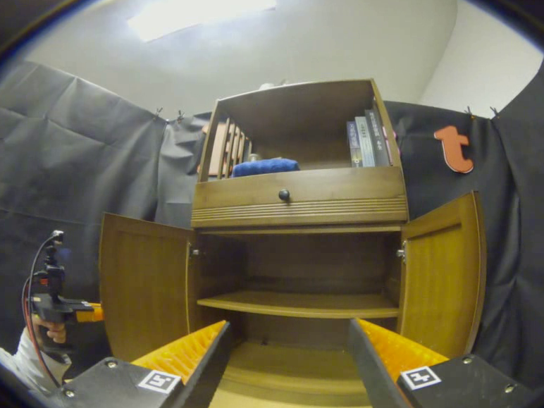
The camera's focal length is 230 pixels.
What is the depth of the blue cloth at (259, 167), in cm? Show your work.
Real size ≈ 18.2 cm
Opposite edges: (233, 170), (298, 163)
Size in pixels = √((298 - 233)² + (170 - 163)²) = 65 px
Distance from the camera = focal length · real size / size in pixels = 230 · 18.2 / 65 = 64.4 cm
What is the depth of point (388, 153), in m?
0.572
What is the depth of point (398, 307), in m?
0.486
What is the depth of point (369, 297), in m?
0.668
